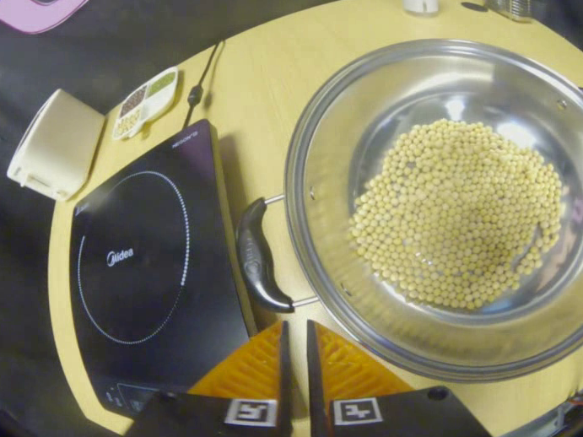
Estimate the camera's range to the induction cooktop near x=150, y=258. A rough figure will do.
about 0.23 metres
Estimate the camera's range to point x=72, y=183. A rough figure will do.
about 0.39 metres
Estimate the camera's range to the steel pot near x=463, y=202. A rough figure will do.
about 0.19 metres
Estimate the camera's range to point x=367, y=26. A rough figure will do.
about 0.31 metres
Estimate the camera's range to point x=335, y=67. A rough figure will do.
about 0.30 metres
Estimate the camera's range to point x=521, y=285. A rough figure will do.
about 0.15 metres
